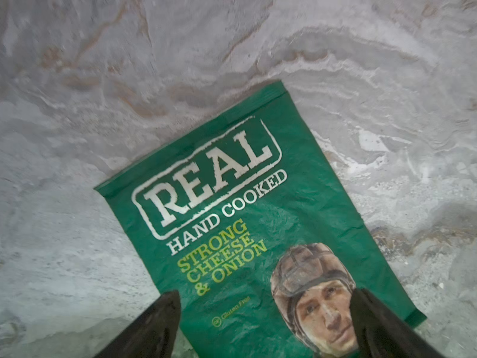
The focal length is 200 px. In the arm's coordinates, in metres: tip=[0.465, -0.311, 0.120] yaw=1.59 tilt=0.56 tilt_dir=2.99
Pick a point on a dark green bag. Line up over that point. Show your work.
Dark green bag: pixel (239, 218)
Spot straight below the gripper: (254, 250)
Offset right in the image ≈ -0.014 m
Offset up in the image ≈ 0.027 m
Image right, in the arm's axes = (cos(yaw), sin(yaw)) = (cos(1.59), sin(1.59)) = (-0.019, 1.000)
Image up, in the arm's axes = (-sin(yaw), cos(yaw)) = (-1.000, -0.019)
Move = offset right * image right + offset up * image up = -0.014 * (-0.019, 1.000) + 0.027 * (-1.000, -0.019) = (-0.027, -0.015) m
Target = tip + move = (0.465, -0.311) + (-0.027, -0.015) = (0.438, -0.326) m
Length of the move = sqrt((-0.027)^2 + (-0.015)^2) = 0.031 m
Lined up to begin with (within 0.02 m)? 0.031 >= 0.02, so no
